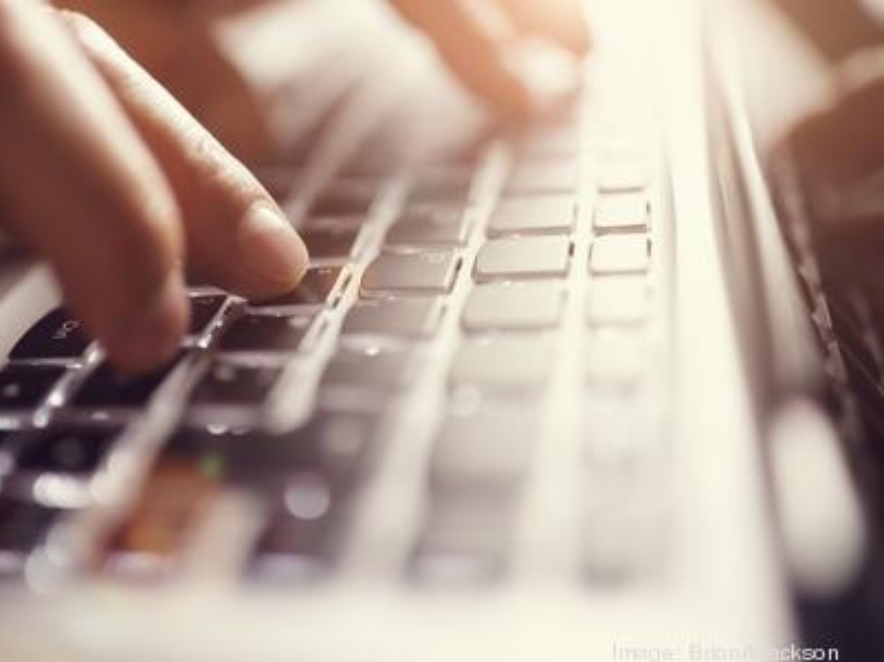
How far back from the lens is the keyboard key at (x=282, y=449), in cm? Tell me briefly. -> Maybe 24.8 cm.
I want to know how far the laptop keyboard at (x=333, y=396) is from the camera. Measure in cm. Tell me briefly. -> Looks like 25.8 cm.
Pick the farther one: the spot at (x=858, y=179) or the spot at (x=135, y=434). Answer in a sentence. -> I'd go with the spot at (x=858, y=179).
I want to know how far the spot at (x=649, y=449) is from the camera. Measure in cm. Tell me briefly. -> Approximately 23.4 cm.
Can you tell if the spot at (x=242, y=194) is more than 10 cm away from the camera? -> yes
